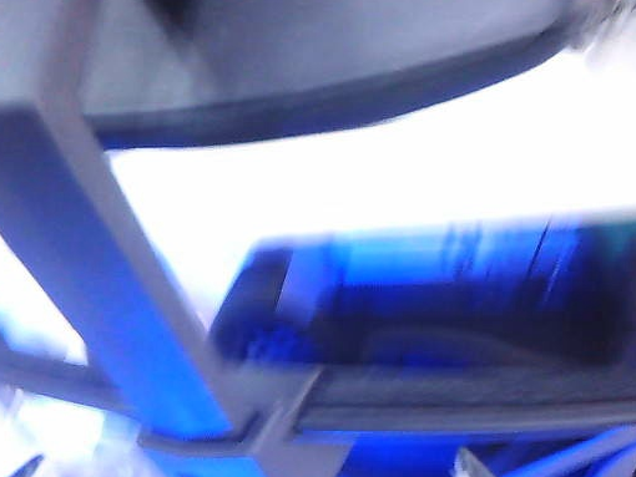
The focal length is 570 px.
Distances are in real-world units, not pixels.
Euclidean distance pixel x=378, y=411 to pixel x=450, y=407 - 0.030 meters
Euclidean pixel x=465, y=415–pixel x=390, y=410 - 0.030 meters
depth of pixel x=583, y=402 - 0.237 meters
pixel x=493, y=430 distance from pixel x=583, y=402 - 0.040 meters
